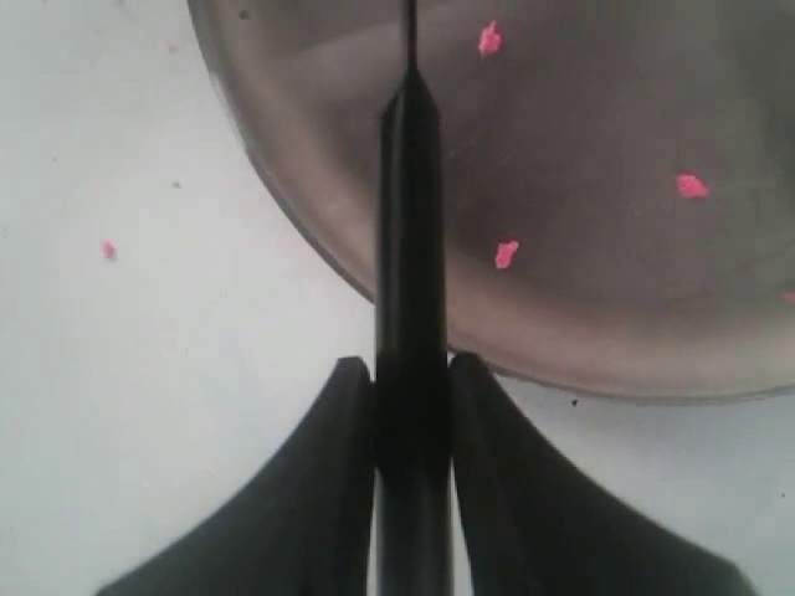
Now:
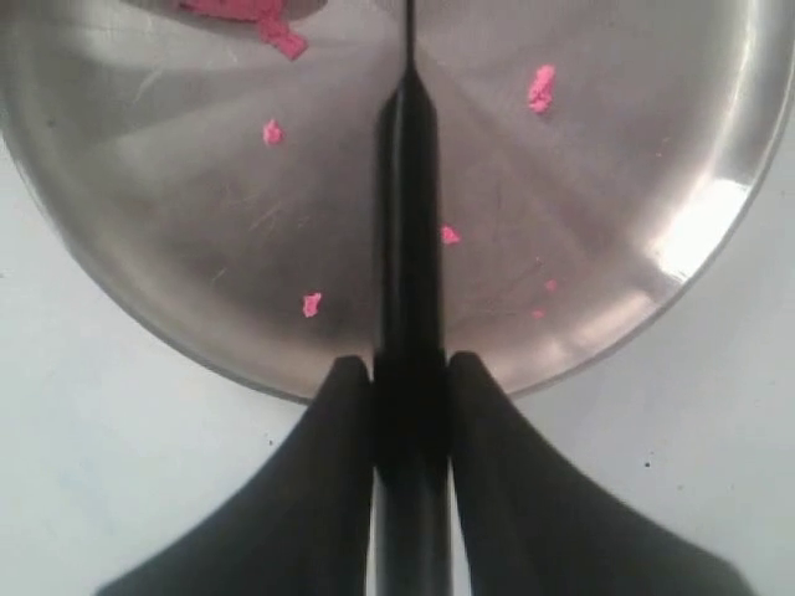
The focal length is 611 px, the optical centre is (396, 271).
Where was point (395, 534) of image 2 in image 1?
moved
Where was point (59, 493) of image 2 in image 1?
[236, 421]
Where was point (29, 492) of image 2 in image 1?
[208, 416]
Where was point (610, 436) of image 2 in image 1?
out of view
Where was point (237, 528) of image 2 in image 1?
on the gripper
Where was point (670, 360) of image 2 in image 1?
out of view
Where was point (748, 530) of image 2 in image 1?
out of view
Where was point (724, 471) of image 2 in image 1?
out of view
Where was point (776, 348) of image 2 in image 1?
out of view
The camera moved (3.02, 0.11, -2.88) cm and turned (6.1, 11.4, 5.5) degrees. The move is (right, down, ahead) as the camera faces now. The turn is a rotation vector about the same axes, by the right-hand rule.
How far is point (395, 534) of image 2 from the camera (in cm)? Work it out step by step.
Same point in image 1: it moved, so can't triangulate
Depth by eye ≈ 11.0 cm
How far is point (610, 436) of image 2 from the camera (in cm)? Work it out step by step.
Same point in image 1: out of view, so can't triangulate
Depth by eye ≈ 23.5 cm
